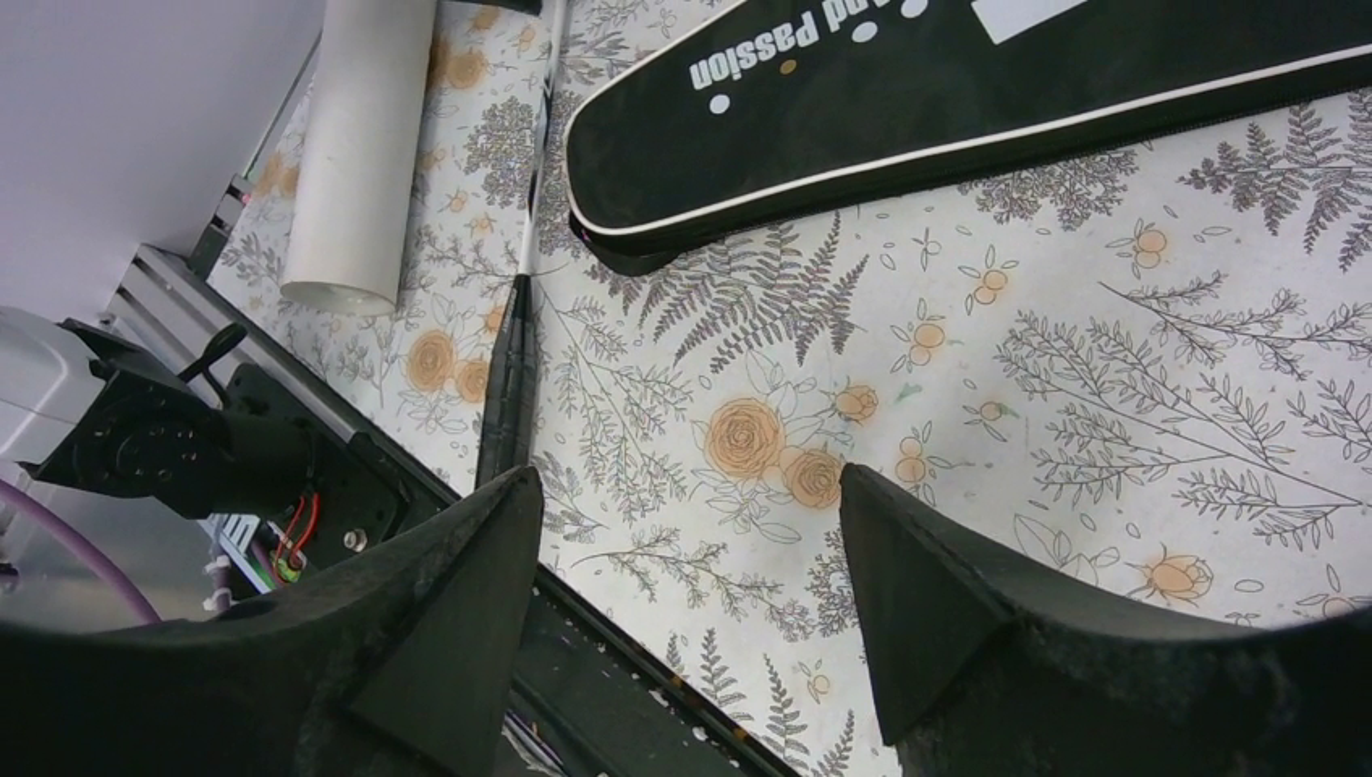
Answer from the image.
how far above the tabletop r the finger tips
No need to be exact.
I'd estimate 183 millimetres.
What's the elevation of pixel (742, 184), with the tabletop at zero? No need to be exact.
It's 24 millimetres up.
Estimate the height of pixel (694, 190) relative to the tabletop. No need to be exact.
It's 25 millimetres up.
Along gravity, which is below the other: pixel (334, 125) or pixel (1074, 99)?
It's pixel (1074, 99).
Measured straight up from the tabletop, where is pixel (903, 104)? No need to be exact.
It's 21 millimetres up.
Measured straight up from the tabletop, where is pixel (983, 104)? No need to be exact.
Its height is 21 millimetres.
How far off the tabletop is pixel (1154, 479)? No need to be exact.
It's 0 millimetres up.
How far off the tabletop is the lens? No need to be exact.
The camera is at 319 millimetres.
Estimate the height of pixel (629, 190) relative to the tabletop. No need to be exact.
Its height is 26 millimetres.
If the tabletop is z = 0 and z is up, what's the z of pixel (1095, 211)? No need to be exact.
It's 0 millimetres up.
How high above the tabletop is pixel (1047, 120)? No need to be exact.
It's 19 millimetres up.
